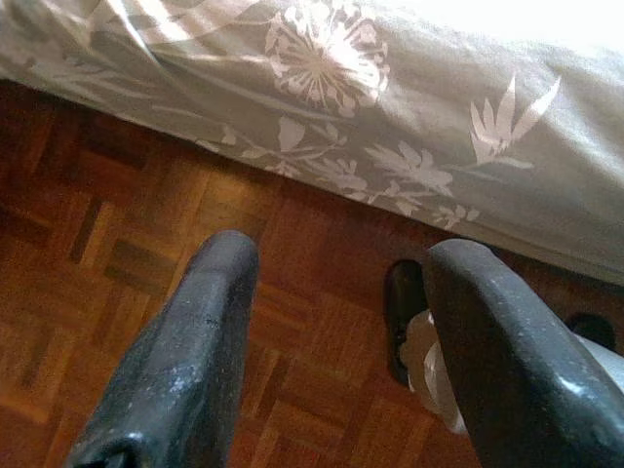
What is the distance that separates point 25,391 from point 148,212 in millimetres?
422

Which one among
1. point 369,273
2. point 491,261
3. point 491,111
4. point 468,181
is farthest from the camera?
point 369,273

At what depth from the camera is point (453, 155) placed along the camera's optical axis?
0.889 ft

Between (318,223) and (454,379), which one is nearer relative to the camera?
(454,379)

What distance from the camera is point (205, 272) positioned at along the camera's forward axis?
7.6cm

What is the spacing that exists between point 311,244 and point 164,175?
293 mm

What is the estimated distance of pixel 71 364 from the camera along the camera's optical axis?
730 millimetres

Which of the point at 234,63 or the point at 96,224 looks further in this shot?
the point at 96,224

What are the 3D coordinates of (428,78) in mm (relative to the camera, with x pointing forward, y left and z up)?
(241, -71, 96)

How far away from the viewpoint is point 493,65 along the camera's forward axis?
23.0 centimetres

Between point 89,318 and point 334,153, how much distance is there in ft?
2.068

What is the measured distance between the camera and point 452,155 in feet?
0.890

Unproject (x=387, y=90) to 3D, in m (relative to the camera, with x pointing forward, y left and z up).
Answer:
(0.251, -0.048, 0.092)

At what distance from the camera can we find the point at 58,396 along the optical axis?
73.4 centimetres

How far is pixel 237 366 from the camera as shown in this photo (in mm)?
74

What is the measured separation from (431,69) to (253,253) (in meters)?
0.199

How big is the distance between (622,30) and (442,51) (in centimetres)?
9.8

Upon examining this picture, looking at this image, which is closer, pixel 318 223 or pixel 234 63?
pixel 234 63

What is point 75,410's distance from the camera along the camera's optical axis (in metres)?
0.730

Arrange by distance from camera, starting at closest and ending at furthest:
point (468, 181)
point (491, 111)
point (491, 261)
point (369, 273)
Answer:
1. point (491, 261)
2. point (491, 111)
3. point (468, 181)
4. point (369, 273)

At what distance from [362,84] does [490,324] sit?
0.706 ft

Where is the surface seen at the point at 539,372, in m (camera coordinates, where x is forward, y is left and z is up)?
(0.058, -0.034, -0.021)

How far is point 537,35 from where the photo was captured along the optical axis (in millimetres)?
223
